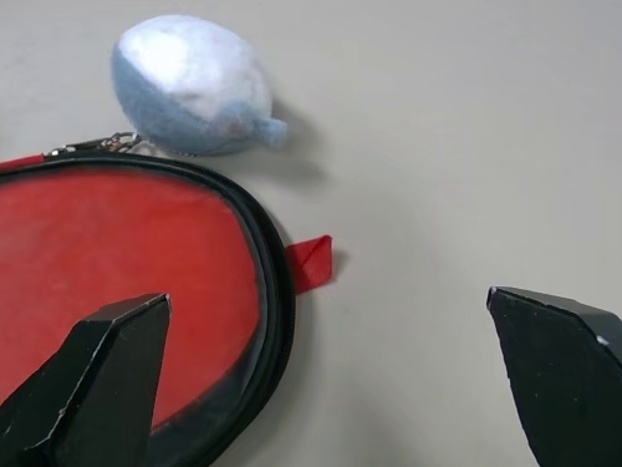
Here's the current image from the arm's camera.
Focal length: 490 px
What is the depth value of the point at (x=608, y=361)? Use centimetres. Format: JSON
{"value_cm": 7}
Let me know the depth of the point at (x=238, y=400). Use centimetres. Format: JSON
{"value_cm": 17}
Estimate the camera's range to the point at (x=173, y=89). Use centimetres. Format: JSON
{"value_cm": 22}
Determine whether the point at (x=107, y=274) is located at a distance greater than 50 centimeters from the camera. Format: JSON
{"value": false}
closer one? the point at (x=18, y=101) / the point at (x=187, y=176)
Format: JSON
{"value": "point at (x=187, y=176)"}
